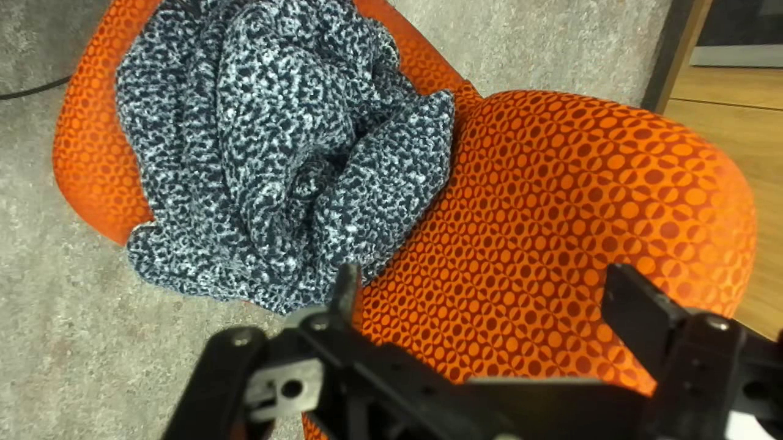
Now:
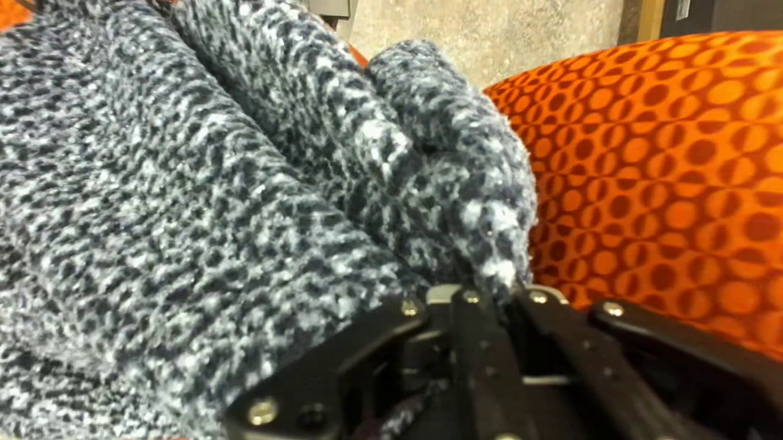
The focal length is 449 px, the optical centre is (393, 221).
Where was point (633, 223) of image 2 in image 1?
[557, 225]
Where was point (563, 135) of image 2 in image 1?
[535, 157]
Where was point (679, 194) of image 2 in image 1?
[582, 215]
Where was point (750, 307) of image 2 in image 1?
[594, 283]
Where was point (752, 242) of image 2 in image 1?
[605, 250]
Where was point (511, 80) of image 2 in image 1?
[516, 97]
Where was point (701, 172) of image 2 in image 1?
[594, 206]
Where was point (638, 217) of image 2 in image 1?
[560, 222]
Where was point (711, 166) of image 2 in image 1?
[599, 203]
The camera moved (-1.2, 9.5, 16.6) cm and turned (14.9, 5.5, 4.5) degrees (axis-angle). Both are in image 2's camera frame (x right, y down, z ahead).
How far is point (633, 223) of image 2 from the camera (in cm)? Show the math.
In image 1: (557, 225)
Lens distortion: small
Without the rotation = (557, 225) rotated by (-14.9, -5.5, -4.5) degrees = (518, 331)
Parallax in x = 518 - 633 = -115 px
Pixels from centre = 518 - 393 = 125 px
Depth = (focal length * move right - pixels from centre * move ahead) / parallax = (449 * (-1.2) - 125 * 16.6) / (-115) = (-538.8 - 2075) / (-115) = -2613.8 / (-115) = 22.7 cm
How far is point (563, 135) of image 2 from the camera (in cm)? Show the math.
In image 1: (535, 157)
Lens distortion: small
Without the rotation = (535, 157) rotated by (-14.9, -5.5, -4.5) degrees = (487, 266)
Parallax in y = 266 - 135 = 131 px
Pixels from centre = 266 - 221 = 45 px
Depth = (focal length * move down - pixels from centre * move ahead) / parallax = (449 * 9.5 - 45 * 16.6) / 131 = (4265.5 - 747) / 131 = 3518.5 / 131 = 26.9 cm
